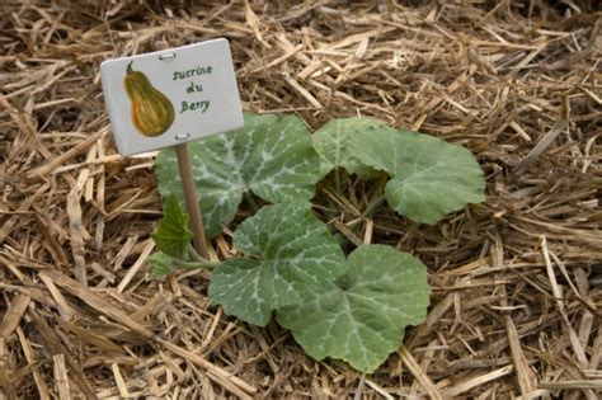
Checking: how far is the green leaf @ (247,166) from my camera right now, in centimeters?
Roughly 137.0 cm.

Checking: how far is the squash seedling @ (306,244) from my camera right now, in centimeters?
Roughly 123.7 cm.

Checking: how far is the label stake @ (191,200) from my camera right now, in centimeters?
Roughly 127.7 cm.

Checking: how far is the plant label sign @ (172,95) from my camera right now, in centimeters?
Roughly 121.7 cm.

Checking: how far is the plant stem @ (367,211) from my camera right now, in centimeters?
Roughly 134.3 cm.

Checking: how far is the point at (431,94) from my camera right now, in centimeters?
Roughly 150.4 cm.

